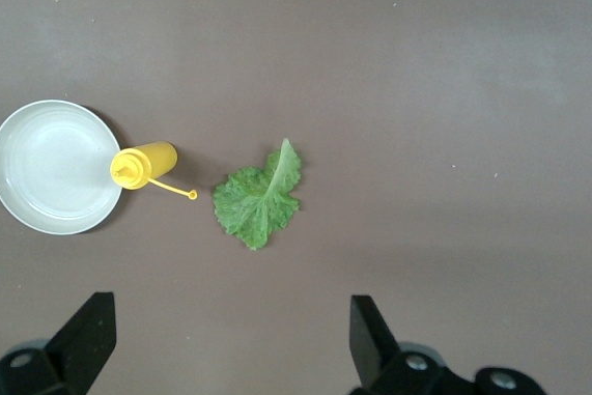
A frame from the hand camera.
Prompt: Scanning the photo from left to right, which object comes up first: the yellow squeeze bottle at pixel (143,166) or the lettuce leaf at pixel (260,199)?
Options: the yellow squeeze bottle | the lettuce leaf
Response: the yellow squeeze bottle

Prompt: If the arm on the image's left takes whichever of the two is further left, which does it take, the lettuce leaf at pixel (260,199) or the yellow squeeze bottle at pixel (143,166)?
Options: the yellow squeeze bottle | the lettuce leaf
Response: the yellow squeeze bottle

